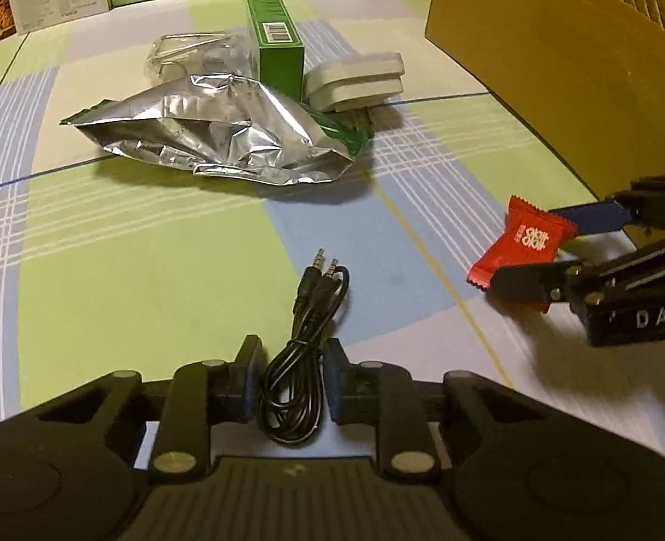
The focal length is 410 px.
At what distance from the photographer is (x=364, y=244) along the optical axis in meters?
0.21

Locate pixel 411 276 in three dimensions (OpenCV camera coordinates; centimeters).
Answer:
(4.1, 0.3, 20.6)

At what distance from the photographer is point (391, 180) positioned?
0.809 ft

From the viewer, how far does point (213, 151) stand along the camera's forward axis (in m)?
0.21

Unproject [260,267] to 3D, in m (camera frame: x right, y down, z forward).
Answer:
(-0.035, -0.001, 0.197)

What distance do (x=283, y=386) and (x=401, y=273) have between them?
0.09 m

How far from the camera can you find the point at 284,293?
0.19 m

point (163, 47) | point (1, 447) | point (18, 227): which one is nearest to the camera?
point (1, 447)

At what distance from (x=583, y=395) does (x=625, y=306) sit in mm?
83

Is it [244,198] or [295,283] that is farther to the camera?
[244,198]

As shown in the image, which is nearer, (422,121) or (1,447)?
(1,447)

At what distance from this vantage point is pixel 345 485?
5.8 centimetres

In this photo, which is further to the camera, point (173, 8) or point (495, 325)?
point (173, 8)

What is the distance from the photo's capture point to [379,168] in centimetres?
25.2

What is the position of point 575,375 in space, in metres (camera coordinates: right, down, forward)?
(0.128, 0.056, 0.182)

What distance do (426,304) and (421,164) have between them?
0.11 meters

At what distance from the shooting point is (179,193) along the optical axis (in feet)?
0.72

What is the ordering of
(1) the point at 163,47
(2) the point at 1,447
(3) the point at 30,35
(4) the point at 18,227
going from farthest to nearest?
1. (3) the point at 30,35
2. (1) the point at 163,47
3. (4) the point at 18,227
4. (2) the point at 1,447

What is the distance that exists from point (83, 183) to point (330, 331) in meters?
0.17

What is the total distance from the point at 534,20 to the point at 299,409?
0.33 m

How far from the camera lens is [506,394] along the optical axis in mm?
86

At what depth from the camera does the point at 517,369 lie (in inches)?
7.10

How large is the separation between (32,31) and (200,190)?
400mm
